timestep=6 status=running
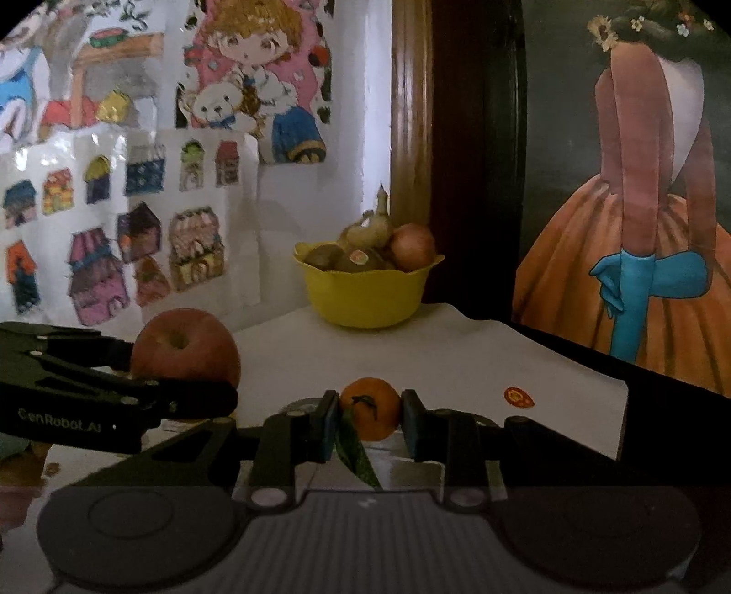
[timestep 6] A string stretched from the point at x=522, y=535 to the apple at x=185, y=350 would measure 170 mm.
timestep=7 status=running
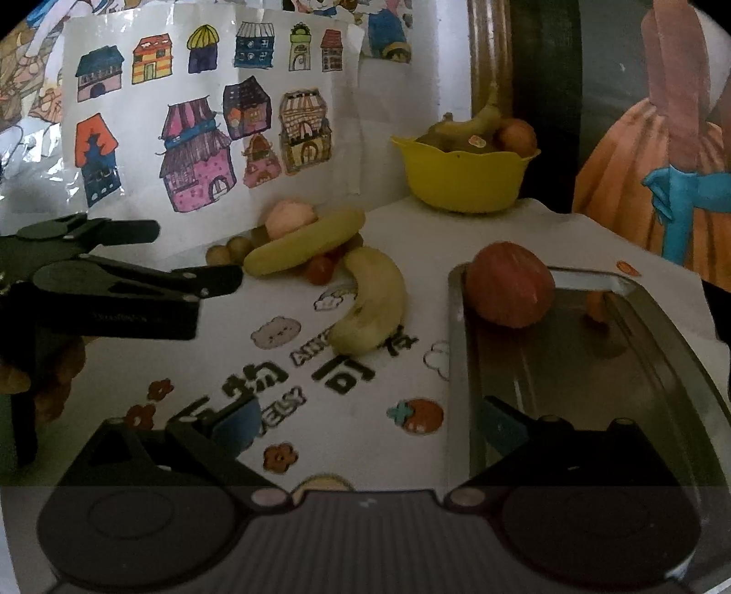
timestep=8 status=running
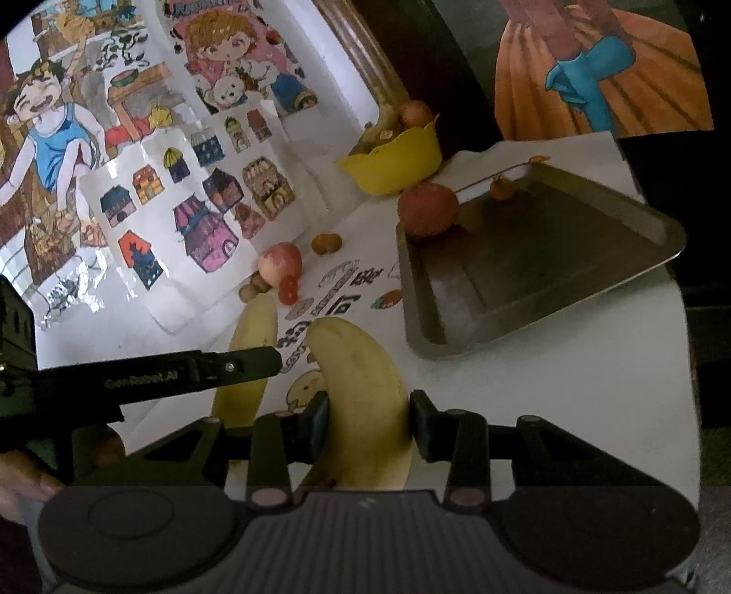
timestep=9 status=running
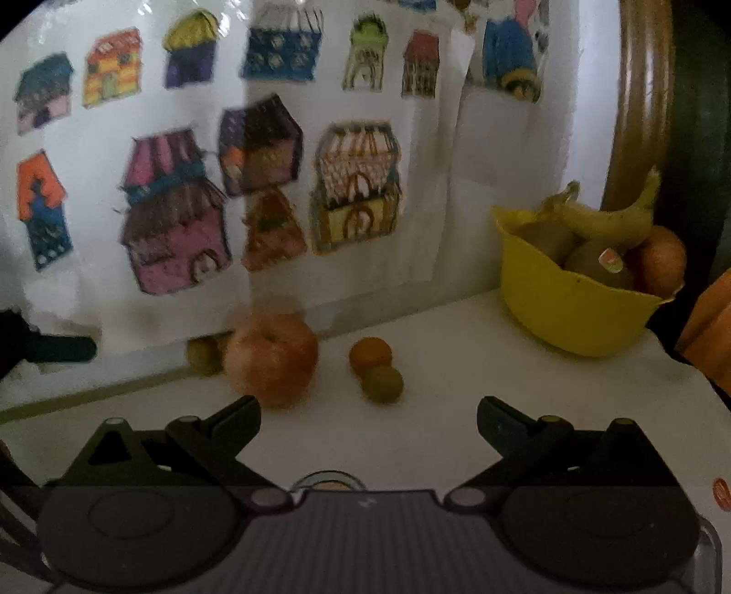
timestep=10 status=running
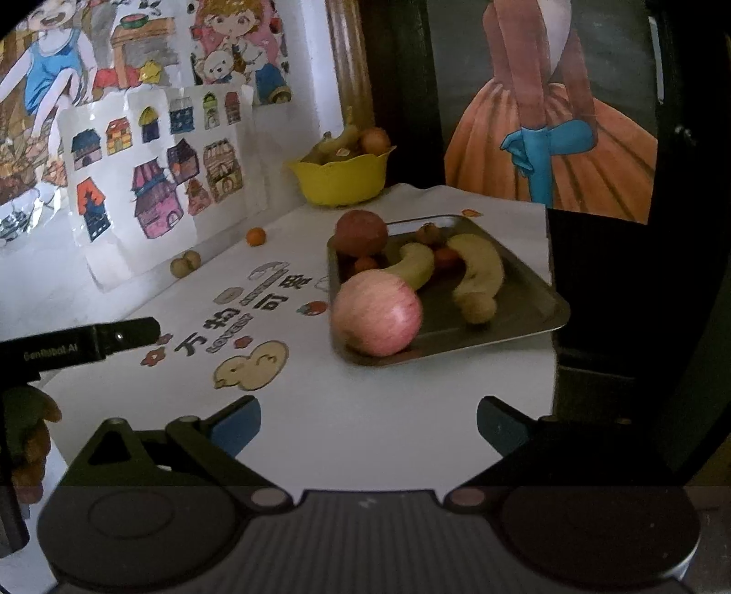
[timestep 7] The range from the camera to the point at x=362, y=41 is 360 mm.
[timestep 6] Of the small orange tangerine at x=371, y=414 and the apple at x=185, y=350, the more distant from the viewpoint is the apple.
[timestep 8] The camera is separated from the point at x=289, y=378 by 281 mm.
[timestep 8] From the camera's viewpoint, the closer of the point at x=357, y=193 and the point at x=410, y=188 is the point at x=410, y=188.
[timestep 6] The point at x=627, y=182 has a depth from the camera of 451 mm.
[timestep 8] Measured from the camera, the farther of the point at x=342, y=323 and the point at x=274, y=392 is the point at x=274, y=392.
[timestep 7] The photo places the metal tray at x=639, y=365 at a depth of 197 mm.
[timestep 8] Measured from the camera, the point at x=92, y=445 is 117 mm away.
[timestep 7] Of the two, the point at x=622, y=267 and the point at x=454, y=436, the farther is the point at x=622, y=267.
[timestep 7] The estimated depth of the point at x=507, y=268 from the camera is 227 mm.
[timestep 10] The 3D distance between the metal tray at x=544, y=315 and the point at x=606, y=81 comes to 764 mm.
